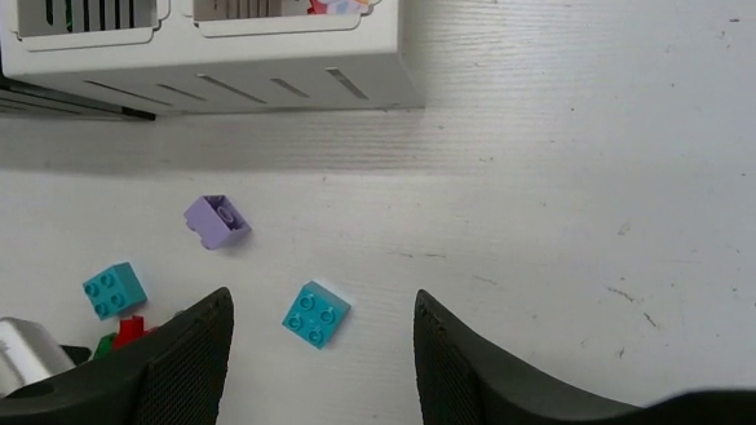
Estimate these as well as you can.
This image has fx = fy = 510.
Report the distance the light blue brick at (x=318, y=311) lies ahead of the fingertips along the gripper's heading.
about 94 mm
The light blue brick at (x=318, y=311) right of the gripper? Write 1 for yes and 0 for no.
0
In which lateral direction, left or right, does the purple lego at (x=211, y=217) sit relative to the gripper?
left
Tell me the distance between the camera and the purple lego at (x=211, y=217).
about 328 mm
